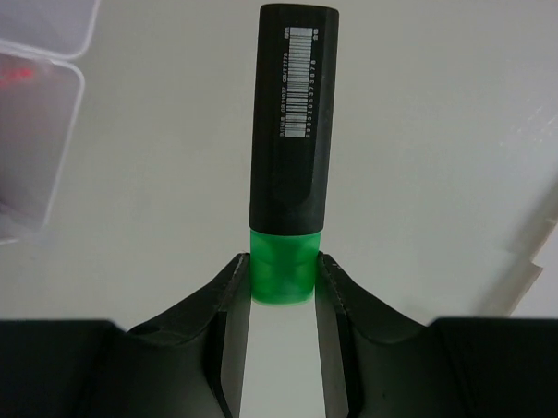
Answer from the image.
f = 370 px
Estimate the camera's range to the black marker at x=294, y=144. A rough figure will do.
Roughly 12 centimetres.
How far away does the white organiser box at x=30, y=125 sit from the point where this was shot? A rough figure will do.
Roughly 18 centimetres.
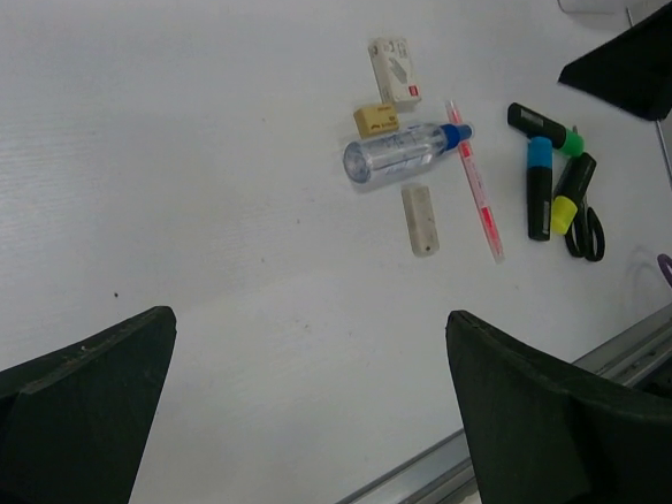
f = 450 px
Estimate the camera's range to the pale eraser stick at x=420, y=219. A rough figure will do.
Roughly 36 centimetres.
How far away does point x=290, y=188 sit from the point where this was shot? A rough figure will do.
Roughly 32 centimetres.
